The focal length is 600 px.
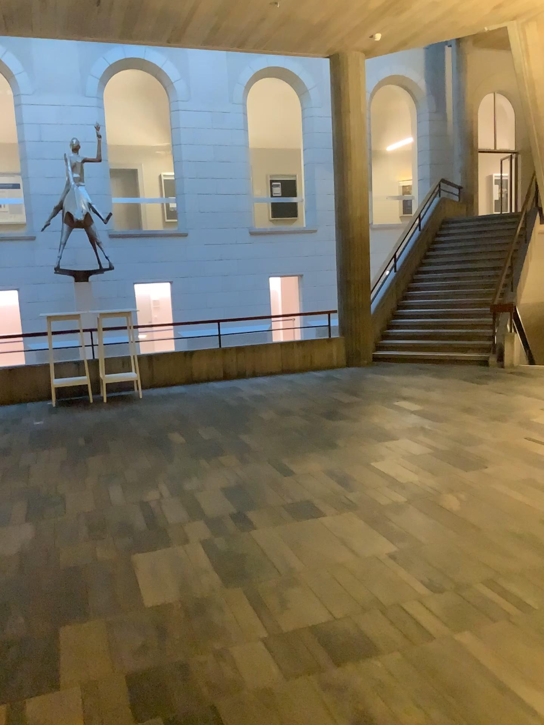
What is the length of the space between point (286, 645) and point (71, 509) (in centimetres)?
214

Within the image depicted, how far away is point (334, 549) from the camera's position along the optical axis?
11.1 feet

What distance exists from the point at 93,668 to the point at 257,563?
1044 millimetres

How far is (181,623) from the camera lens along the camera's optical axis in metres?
2.73

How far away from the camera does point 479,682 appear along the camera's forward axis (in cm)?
225

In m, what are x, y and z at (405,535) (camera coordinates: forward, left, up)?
(3.51, -0.78, -1.05)

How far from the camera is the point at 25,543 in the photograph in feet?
11.9

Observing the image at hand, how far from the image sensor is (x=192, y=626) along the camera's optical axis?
2.70 metres

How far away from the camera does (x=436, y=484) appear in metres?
4.26

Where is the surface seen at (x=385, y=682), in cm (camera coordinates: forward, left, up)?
(227, -43, -124)

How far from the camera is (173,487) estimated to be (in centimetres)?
446

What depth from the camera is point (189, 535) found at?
3627 mm

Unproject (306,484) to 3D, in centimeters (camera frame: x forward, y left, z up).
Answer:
(439, -26, -95)

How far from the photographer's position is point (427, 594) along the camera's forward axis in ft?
9.39

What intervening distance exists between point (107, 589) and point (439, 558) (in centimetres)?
174
